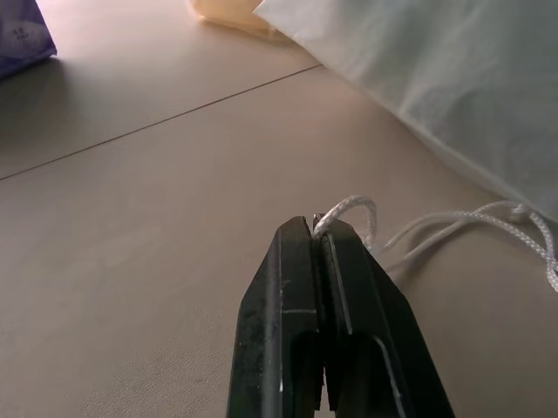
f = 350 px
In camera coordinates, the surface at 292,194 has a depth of 6 inches.
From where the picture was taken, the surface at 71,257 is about 5 inches away.
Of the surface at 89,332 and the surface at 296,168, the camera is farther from the surface at 296,168.
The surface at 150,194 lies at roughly 6 inches from the camera.
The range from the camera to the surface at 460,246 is 5 inches.
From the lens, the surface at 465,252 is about 5 inches away.
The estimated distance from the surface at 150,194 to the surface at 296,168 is 3 inches.
